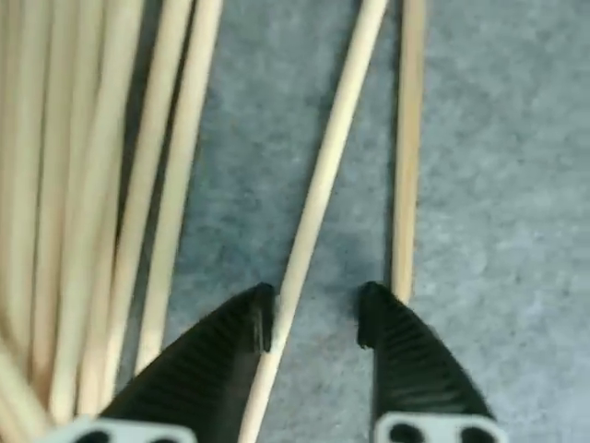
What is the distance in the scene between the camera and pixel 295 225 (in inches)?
5.87

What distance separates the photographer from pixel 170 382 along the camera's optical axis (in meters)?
0.088

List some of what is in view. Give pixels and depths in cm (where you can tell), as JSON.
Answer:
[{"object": "neighbour stick", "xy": [407, 138], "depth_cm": 13.3}, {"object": "single chopstick", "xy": [323, 203]}]

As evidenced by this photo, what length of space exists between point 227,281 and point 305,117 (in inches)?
2.58

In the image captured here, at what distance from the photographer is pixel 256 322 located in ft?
0.391

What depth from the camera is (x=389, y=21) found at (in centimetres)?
12.9

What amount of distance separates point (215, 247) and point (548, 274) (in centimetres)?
12.0

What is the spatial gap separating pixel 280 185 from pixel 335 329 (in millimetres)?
59

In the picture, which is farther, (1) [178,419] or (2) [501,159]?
(2) [501,159]

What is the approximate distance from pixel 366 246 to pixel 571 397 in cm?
10.4

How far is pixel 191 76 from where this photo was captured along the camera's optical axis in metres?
0.127

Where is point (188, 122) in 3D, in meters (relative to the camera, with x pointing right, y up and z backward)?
(-0.037, 0.031, -0.131)

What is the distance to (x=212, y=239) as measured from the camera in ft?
0.491

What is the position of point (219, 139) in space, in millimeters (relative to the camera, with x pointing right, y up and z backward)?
(-29, 27, -140)

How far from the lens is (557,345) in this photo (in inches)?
6.24

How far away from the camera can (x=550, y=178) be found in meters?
0.140

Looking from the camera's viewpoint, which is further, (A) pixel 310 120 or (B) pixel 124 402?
(A) pixel 310 120
